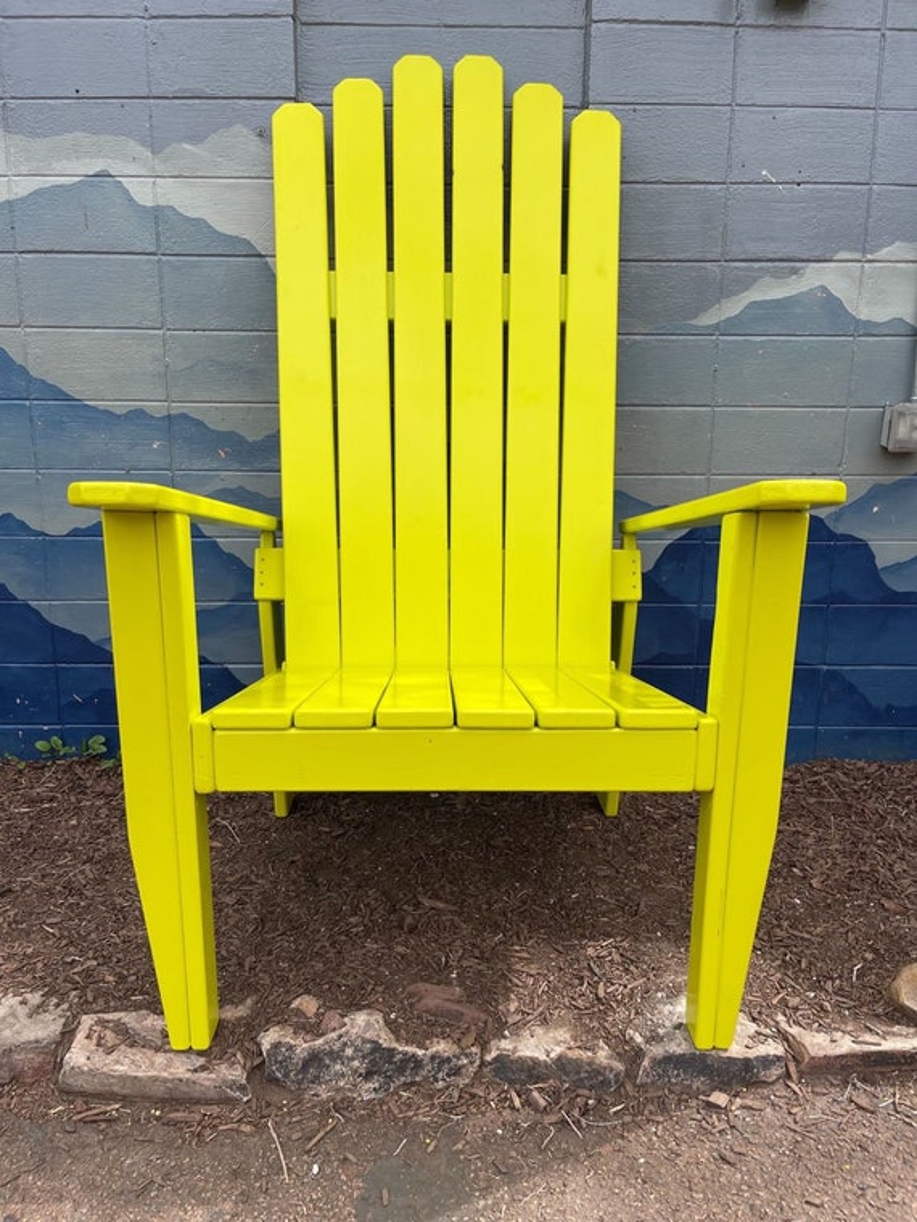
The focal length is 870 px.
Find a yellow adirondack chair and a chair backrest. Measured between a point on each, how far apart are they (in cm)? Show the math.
Yellow adirondack chair: at (448, 531), depth: about 205.2 cm
Chair backrest: at (448, 375), depth: about 213.7 cm
Gap in the image plane: about 39.3 cm
Depth gap = 213.7 - 205.2 = 8.5 cm
Distance = sqrt(gap in the image plane^2 + depth gap^2) = sqrt(39.3^2 + 8.5^2) = 40.2 cm
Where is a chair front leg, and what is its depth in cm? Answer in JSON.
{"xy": [161, 762], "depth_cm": 144.6}
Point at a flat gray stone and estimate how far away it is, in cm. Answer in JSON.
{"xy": [359, 1060], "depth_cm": 153.5}
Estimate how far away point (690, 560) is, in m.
2.42
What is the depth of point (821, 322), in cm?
233.3
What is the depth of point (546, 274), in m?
2.04
